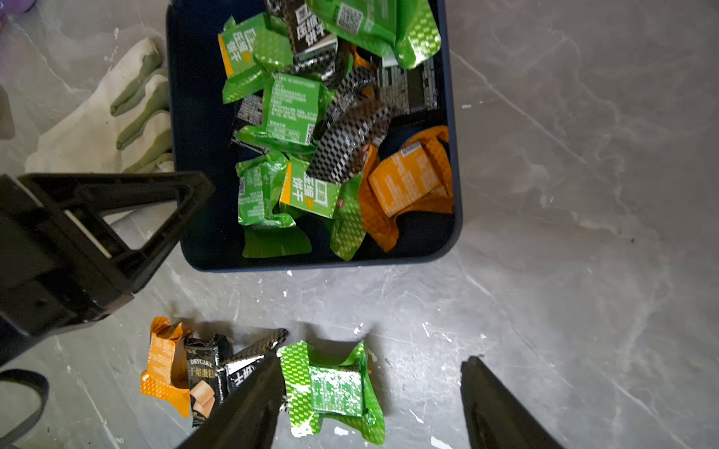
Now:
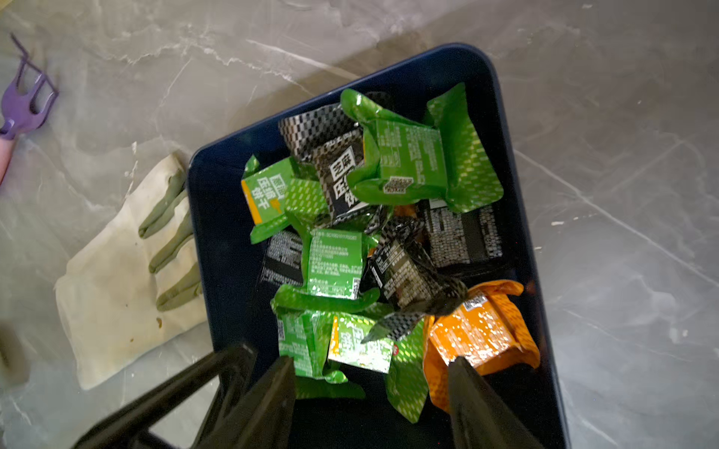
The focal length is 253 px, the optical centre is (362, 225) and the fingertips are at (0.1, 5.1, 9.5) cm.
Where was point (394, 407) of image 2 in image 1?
[335, 253]
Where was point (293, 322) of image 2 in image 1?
[252, 174]
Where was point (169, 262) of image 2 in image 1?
[135, 139]
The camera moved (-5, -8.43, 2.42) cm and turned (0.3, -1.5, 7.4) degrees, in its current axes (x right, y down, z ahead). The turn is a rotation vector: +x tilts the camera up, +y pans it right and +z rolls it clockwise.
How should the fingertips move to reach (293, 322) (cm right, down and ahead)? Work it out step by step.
Match in image 1: (252, 174)
Lens distortion: small, but non-square pixels can throw off triangulation
Depth ≈ 17.6 cm
Right of the camera ≈ -4.9 cm
Down from the camera ≈ 6.3 cm
Offset = (right, down, depth) - fingertips = (-4.9, 6.3, 17.6) - (0.1, 5.1, 9.5) = (-5.0, 1.2, 8.1) cm
Between the fingers? no
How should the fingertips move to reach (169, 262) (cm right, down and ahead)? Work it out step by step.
Match in image 1: (135, 139)
Lens distortion: small, but non-square pixels can throw off triangulation
Depth ≈ 24.1 cm
Right of the camera ≈ -18.5 cm
Down from the camera ≈ 3.3 cm
Offset = (right, down, depth) - fingertips = (-18.5, 3.3, 24.1) - (0.1, 5.1, 9.5) = (-18.6, -1.8, 14.6) cm
Between the fingers? no
